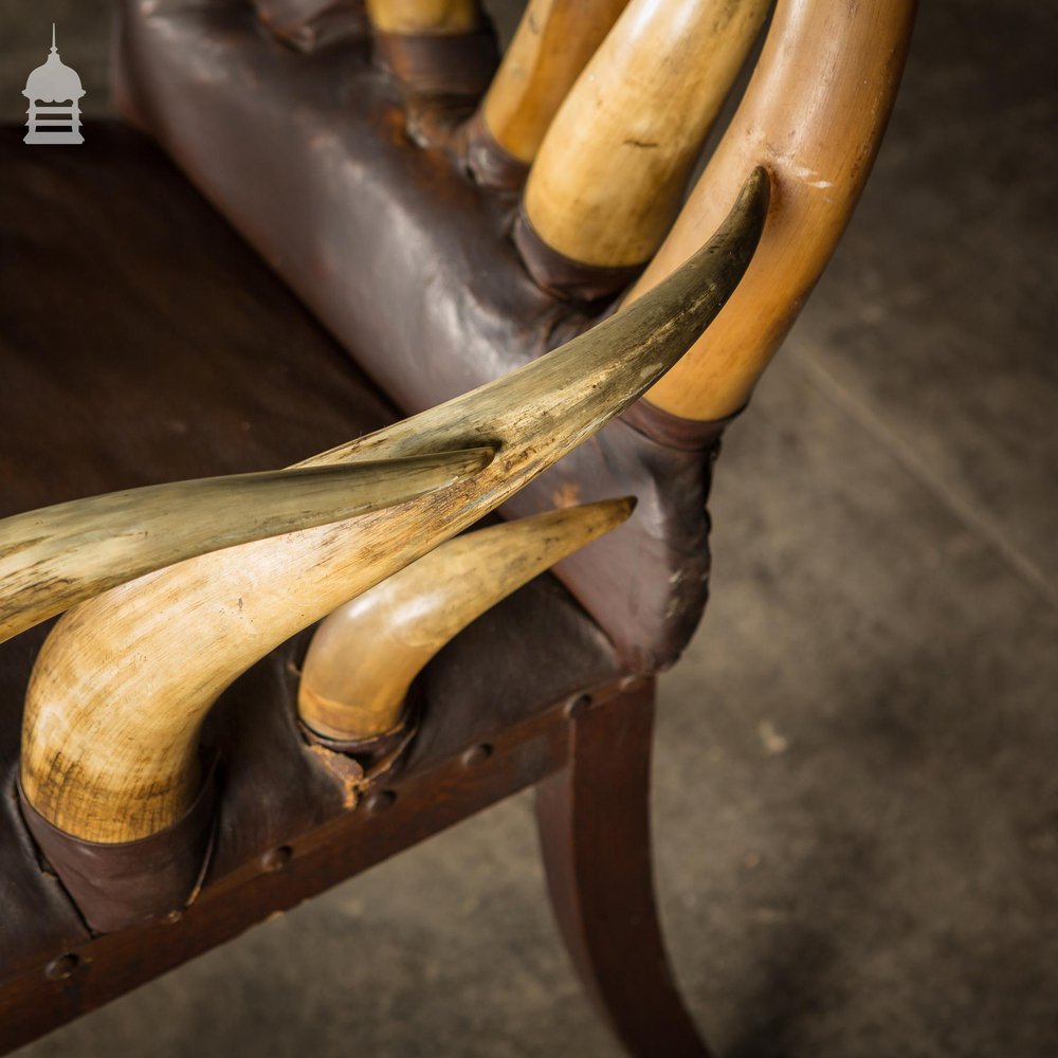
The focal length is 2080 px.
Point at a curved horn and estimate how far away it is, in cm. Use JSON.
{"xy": [291, 583], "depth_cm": 85.3}
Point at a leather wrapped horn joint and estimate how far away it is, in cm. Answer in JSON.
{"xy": [131, 864], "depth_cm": 99.2}
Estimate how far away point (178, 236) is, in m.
1.309
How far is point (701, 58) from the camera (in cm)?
98.2
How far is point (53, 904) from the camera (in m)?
1.013
